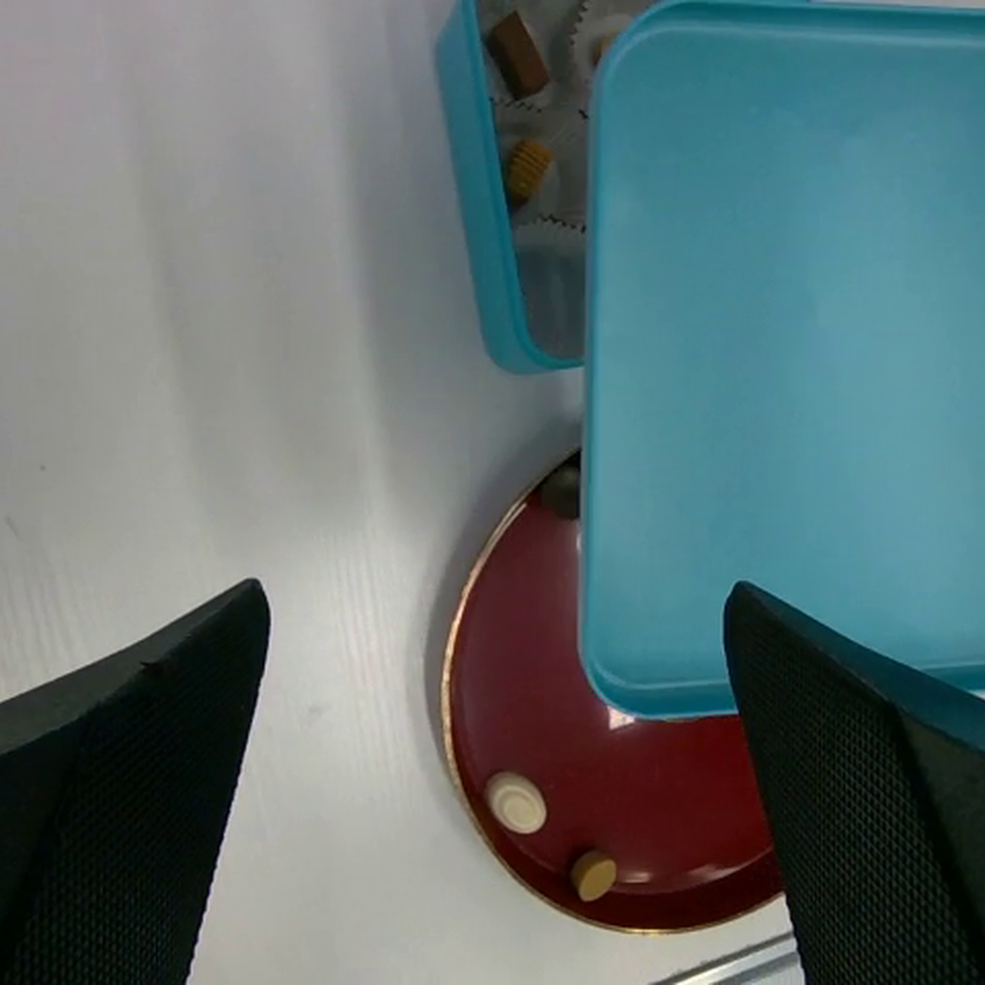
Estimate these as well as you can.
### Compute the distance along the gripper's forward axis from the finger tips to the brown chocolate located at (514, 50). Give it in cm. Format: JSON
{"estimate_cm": 33.9}

